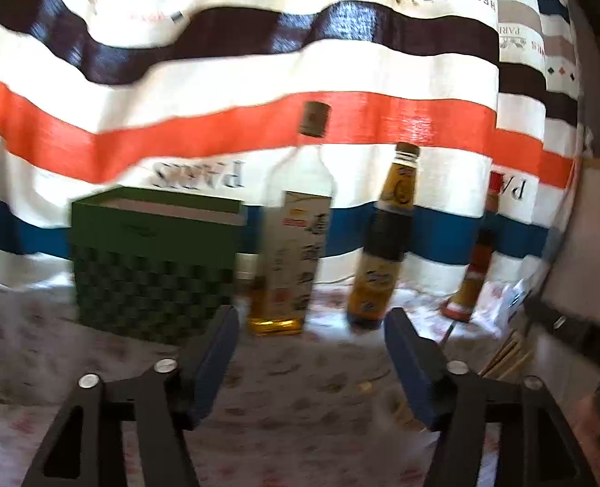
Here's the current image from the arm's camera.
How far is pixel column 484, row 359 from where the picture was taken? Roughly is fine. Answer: Close to 381 mm.
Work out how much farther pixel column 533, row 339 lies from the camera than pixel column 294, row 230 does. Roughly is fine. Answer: My estimate is 95 mm.
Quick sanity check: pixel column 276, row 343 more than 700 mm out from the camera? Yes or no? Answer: No
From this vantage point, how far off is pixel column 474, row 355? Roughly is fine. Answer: 379 mm or so.
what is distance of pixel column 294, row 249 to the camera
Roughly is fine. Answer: Approximately 285 mm.
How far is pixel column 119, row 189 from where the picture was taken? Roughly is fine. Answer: Depth: 291 mm.
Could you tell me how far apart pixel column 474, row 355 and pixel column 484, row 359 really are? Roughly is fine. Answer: Just about 30 mm.
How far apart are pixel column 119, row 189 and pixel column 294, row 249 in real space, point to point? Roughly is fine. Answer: It's about 228 mm.
